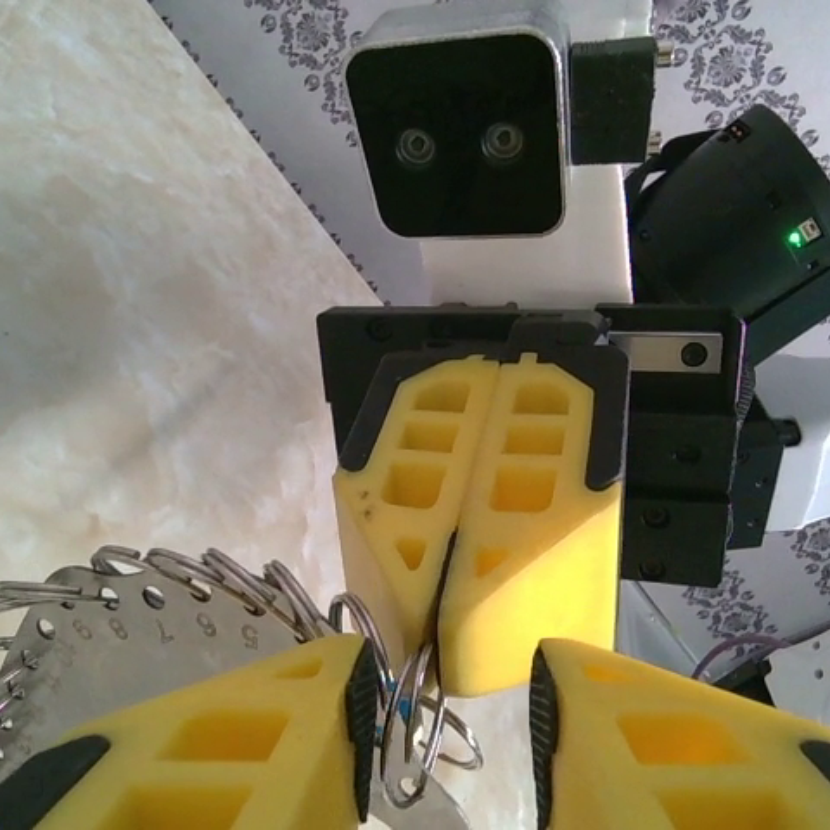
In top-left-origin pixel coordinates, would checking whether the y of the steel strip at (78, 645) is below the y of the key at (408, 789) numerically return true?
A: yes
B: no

A

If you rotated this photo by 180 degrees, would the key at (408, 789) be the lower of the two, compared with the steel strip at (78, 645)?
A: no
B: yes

A

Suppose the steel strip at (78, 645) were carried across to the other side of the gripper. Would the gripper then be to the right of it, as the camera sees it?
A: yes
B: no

B

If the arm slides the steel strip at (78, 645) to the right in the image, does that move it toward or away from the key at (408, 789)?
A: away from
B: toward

B

